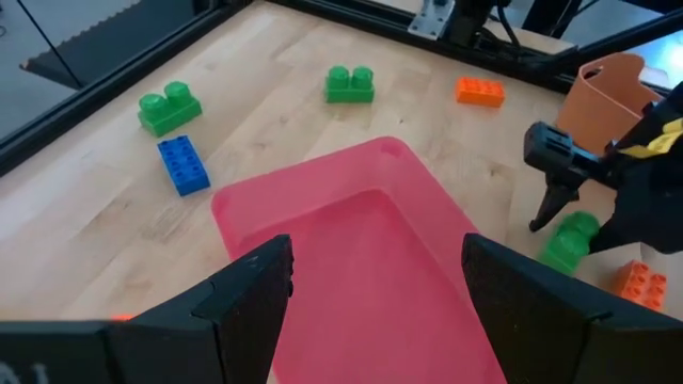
Input: Lining up with the pink tray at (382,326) — what's the left/right and up/down move for the gripper, in cm? Positive means right and up.
Output: +2.1, -14.7
Input: How much do the fingers need to go left or right to get in line with the green block at (169,111), in cm? Count right as positive.
Output: -21.0
Input: In this wrist-cam shot, is the orange block at (482,92) right of the fingers? Return a boolean.
Output: True
